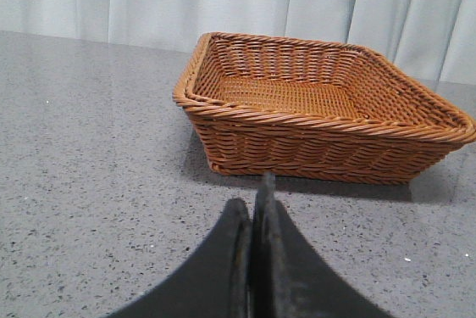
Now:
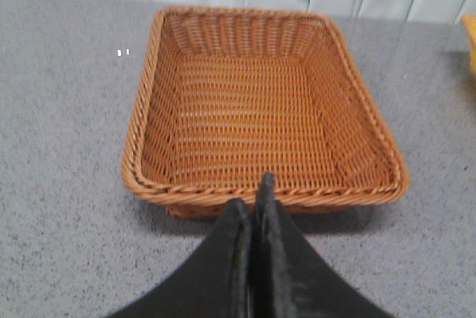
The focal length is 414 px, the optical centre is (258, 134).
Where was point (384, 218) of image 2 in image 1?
[453, 195]
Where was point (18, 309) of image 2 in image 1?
[36, 223]
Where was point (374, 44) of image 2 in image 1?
hidden
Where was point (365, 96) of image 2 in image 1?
[416, 84]
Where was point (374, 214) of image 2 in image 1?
[442, 191]
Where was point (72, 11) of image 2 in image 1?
[121, 53]
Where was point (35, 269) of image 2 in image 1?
[62, 196]
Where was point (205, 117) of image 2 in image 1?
hidden
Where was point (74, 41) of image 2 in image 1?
[121, 66]
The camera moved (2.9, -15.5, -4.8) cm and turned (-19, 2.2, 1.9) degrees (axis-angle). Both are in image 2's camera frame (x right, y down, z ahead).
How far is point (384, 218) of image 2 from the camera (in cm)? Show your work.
Same point in image 1: (453, 195)
Lens distortion: small
Without the rotation = (453, 195) rotated by (19, -2.2, -1.9) degrees = (435, 50)
Parallax in y = 50 - 218 = -168 px
Pixels from centre = 50 - 134 = -84 px
Depth = (focal length * move down - pixels from centre * move ahead) / parallax = (414 * (-15.5) - (-84) * (-4.8)) / (-168) = (-6417 - 403.2) / (-168) = -6820.2 / (-168) = 40.6 cm
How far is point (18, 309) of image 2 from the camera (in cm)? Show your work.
Same point in image 1: (36, 223)
Lens distortion: small
Without the rotation = (36, 223) rotated by (19, -2.2, -1.9) degrees = (20, 92)
Parallax in y = 92 - 309 = -217 px
Pixels from centre = 92 - 134 = -42 px
Depth = (focal length * move down - pixels from centre * move ahead) / parallax = (414 * (-15.5) - (-42) * (-4.8)) / (-217) = (-6417 - 201.6) / (-217) = -6618.6 / (-217) = 30.5 cm
